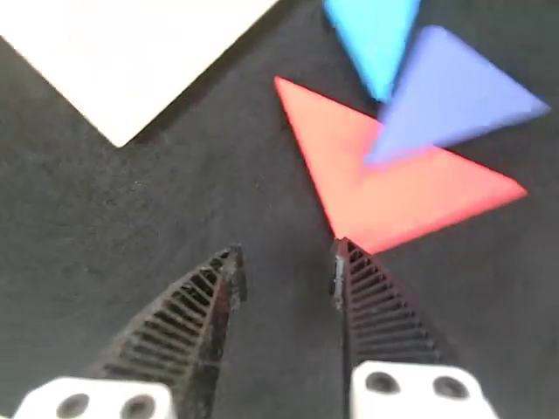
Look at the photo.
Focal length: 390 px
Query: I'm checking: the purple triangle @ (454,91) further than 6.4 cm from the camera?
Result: Yes.
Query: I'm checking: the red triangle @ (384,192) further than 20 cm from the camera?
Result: No.
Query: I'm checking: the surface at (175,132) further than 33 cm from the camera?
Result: No.
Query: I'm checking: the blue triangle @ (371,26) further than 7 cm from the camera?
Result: Yes.
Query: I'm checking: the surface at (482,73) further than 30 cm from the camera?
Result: No.
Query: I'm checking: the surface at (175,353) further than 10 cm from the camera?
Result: No.
